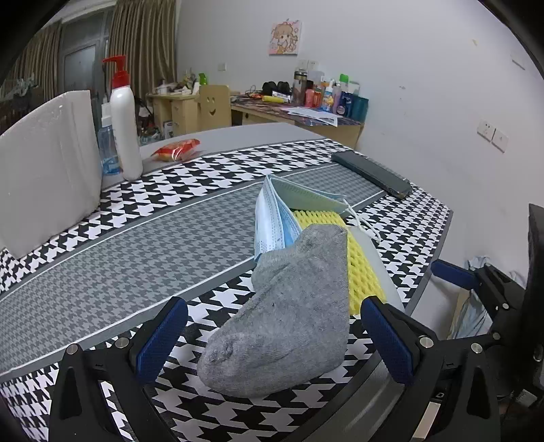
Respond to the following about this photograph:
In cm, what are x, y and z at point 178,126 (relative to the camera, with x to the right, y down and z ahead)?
(-86.7, -99.9, 157.4)

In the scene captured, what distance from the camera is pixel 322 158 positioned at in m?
0.377

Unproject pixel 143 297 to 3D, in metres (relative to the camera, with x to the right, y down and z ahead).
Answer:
(-0.100, 0.047, 0.135)

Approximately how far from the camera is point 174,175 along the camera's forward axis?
0.892 feet

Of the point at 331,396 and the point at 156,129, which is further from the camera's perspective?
the point at 156,129

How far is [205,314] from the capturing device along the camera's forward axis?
0.135 meters

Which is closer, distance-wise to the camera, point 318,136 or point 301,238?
point 301,238

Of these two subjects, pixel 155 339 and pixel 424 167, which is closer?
pixel 155 339

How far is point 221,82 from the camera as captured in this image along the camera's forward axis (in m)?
1.711

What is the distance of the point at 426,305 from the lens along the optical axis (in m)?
0.155

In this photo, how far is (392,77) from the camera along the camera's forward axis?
70.0 cm

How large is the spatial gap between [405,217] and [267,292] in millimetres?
243

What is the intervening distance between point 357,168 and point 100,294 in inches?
15.85

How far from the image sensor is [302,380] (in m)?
0.106

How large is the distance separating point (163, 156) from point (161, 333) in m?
0.315

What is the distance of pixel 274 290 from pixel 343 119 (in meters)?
0.974

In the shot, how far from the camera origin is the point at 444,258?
20.8 cm
